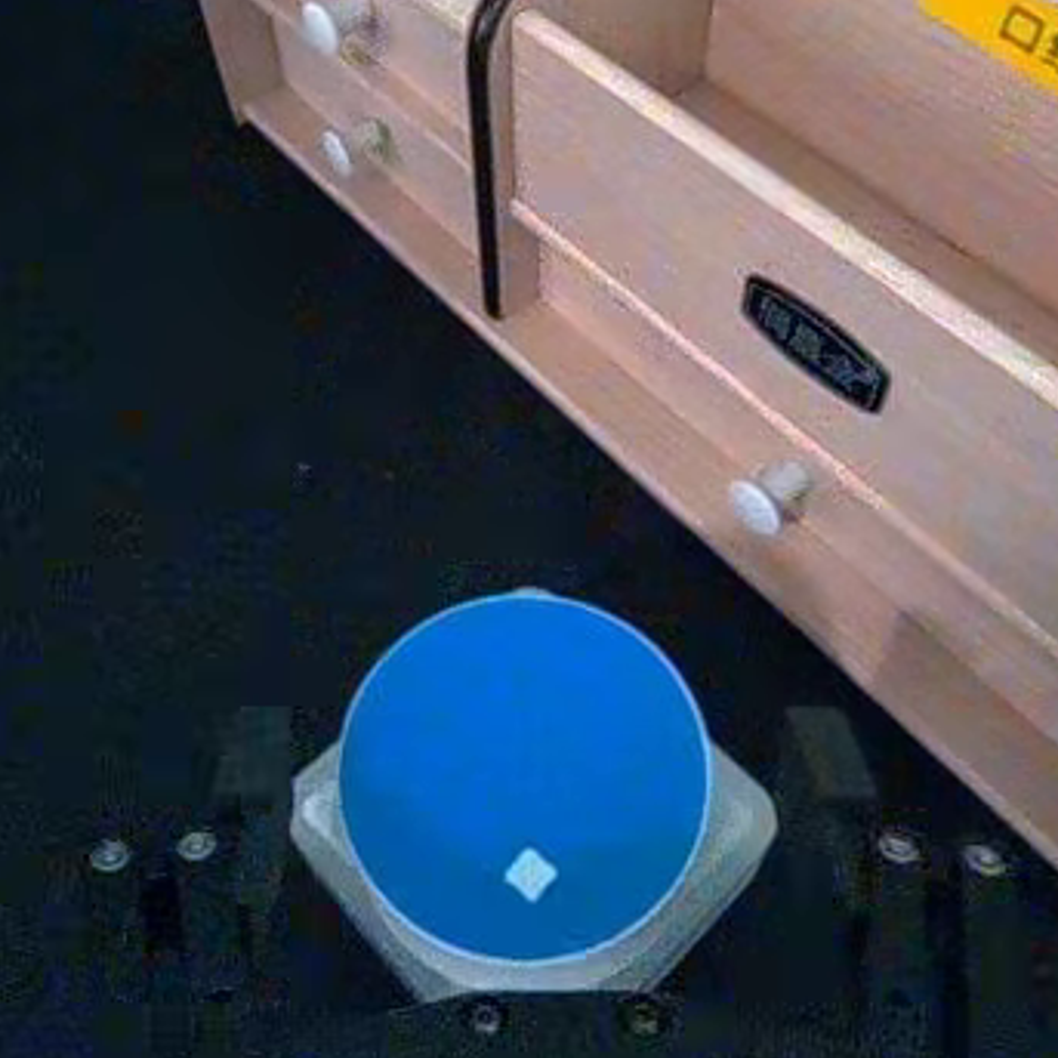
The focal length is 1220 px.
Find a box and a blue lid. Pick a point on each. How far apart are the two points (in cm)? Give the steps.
Box: at (951, 396), depth ~ 18.1 cm
Blue lid: at (525, 772), depth ~ 17.2 cm
Offset in the image plane ~ 8.3 cm
Depth offset = 18.1 - 17.2 = 0.9 cm
Straight-line distance = sqrt(offset in the image plane**2 + depth offset**2) = sqrt(8.3**2 + 0.9**2) = 8.3 cm
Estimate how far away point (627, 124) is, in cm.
21.1
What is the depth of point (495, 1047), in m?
0.10
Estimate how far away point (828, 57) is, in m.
0.24
